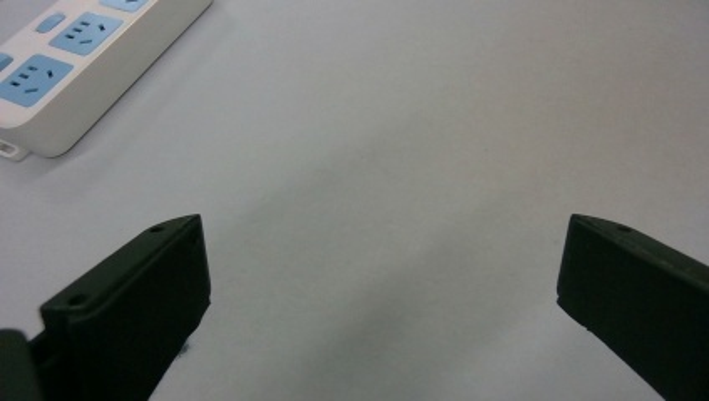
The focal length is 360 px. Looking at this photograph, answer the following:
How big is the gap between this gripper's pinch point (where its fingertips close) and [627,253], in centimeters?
6.1

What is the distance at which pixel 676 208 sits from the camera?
169 millimetres

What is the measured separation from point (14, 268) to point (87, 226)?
3.7 cm

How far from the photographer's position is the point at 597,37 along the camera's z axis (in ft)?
0.749

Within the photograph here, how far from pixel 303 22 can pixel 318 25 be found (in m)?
0.012

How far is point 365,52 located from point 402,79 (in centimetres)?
3.5

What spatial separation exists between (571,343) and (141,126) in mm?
252

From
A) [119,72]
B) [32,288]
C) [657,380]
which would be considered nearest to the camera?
[657,380]

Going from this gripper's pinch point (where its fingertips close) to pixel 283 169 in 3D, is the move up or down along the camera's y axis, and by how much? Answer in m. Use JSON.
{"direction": "up", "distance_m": 0.024}

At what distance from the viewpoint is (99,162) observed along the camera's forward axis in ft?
0.686

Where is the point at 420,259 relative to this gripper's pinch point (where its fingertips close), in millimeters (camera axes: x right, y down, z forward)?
(21, 20, 53)

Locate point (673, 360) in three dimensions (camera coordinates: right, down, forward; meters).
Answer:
(0.057, 0.029, 0.065)

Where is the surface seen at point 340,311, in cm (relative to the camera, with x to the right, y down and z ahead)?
(-0.6, 4.8, 15.8)

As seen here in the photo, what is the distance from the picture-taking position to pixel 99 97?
218mm

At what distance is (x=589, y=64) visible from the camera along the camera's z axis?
218 millimetres

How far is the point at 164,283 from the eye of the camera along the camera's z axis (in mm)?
74

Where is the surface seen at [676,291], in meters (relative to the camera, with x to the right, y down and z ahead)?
(0.056, 0.016, 0.063)

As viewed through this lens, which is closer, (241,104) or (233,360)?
(233,360)

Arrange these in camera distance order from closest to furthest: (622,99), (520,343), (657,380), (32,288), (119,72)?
1. (657,380)
2. (520,343)
3. (32,288)
4. (622,99)
5. (119,72)

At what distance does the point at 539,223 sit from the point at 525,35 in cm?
13.6

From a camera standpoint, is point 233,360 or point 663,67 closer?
point 233,360

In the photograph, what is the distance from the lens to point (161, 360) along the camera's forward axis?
0.237 feet

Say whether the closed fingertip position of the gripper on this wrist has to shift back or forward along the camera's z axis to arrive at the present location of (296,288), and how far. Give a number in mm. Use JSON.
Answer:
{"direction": "forward", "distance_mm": 51}

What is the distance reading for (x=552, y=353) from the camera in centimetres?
14.3

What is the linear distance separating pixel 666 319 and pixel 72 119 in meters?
0.270

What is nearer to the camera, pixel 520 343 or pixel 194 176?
pixel 520 343

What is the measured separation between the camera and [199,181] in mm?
197
